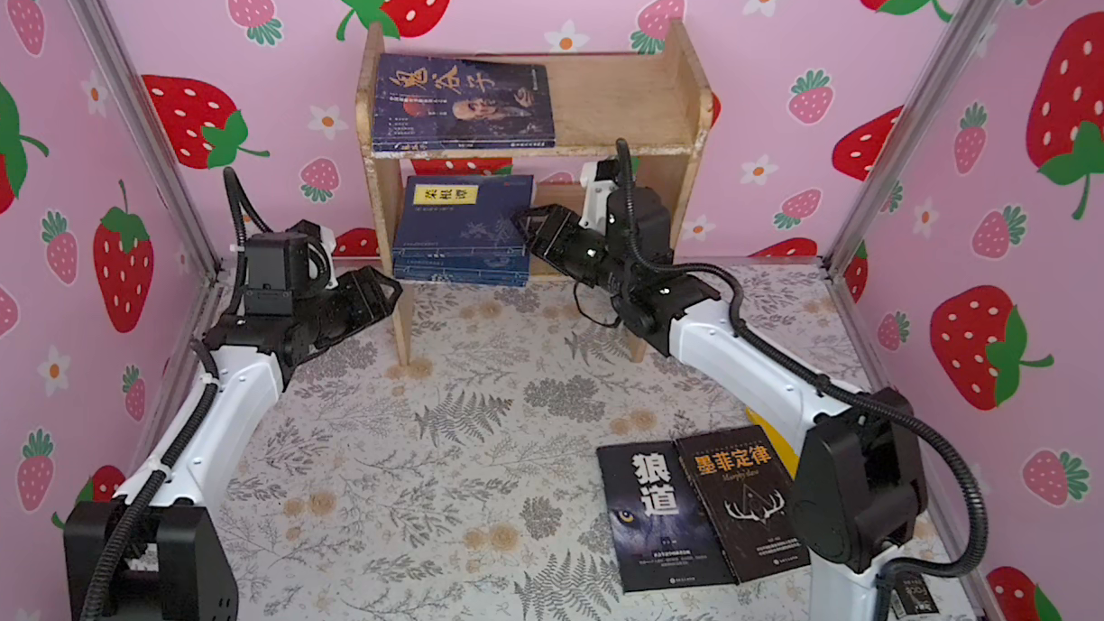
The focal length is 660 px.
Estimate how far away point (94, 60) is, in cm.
92.9
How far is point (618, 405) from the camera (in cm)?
104.7
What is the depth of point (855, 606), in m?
0.575
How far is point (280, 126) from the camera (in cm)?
106.3
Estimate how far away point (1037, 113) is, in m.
0.817
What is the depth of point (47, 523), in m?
0.829
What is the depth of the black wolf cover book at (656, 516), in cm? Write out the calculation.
Physical size ≈ 13.4 cm
Opposite edges: (609, 526), (702, 507)
Size in pixels = √((702 - 609)² + (526 - 507)²) = 95 px
Depth = focal length × physical size / size in pixels = 660 × 13.4 / 95 = 93.1 cm
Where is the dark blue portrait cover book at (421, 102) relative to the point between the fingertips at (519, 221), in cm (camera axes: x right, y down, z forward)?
-12.0, -13.0, -7.7
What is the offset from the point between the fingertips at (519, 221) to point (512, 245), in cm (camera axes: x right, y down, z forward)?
-0.8, 3.1, -0.4
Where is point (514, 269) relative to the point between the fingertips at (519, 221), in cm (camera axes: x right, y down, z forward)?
-0.5, 6.0, 3.0
